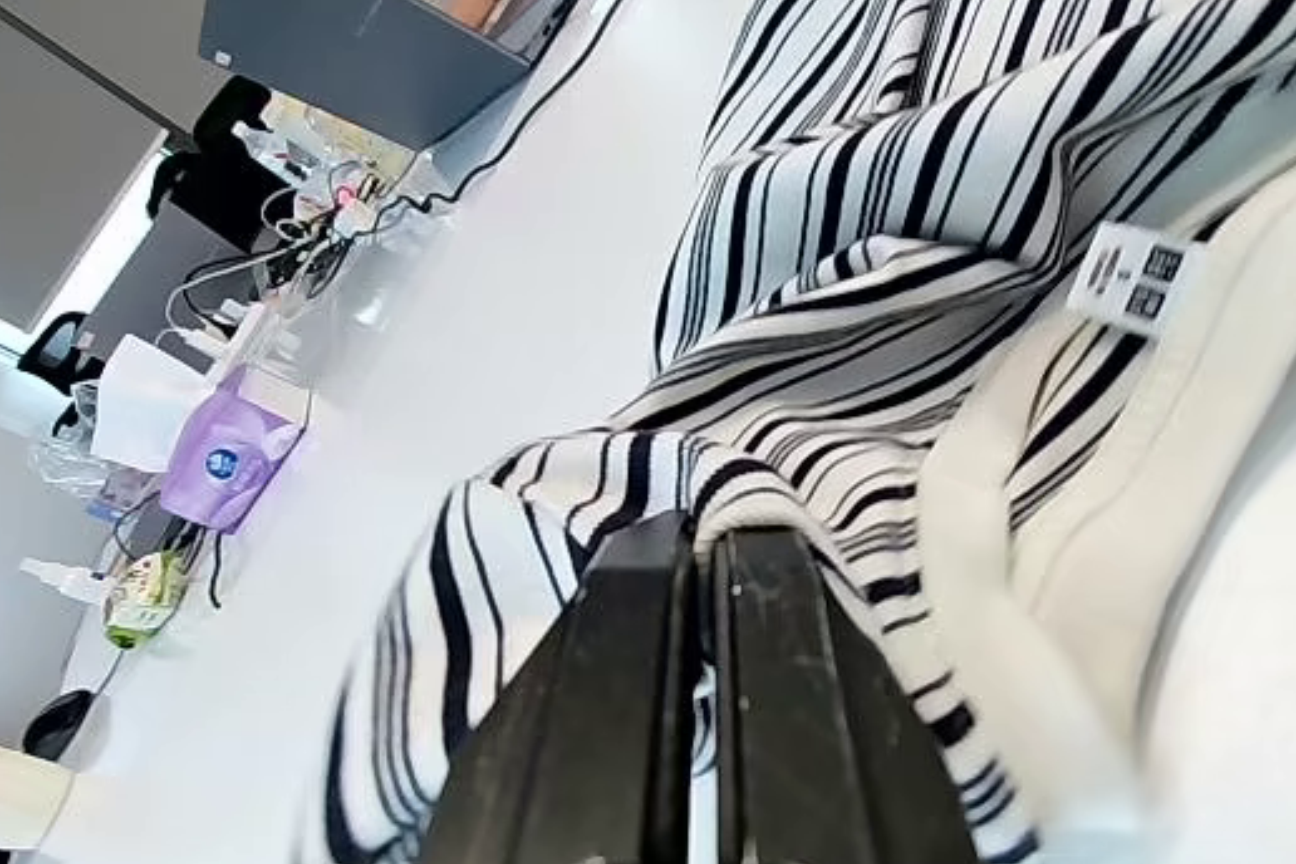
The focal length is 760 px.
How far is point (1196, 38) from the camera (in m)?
0.120
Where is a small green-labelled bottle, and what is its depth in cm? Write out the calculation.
Pixel: (149, 591)
Edge pixels: (107, 640), (179, 553)
Size in pixels = sqrt((179 - 107)**2 + (640 - 553)**2) = 113 px
True size ~ 10.2 cm
Depth = focal length * true size / size in pixels = 760 * 10.2 / 113 = 68.6 cm
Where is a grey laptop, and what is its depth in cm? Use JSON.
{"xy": [360, 51], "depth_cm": 74.4}
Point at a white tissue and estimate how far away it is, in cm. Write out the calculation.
Pixel: (154, 390)
Edge pixels: (113, 460), (169, 356)
Size in pixels = sqrt((169 - 113)**2 + (460 - 356)**2) = 118 px
True size ~ 10.8 cm
Depth = focal length * true size / size in pixels = 760 * 10.8 / 118 = 69.6 cm
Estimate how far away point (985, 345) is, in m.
0.141
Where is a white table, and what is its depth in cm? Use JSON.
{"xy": [551, 332], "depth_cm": 37.8}
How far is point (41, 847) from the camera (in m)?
0.633
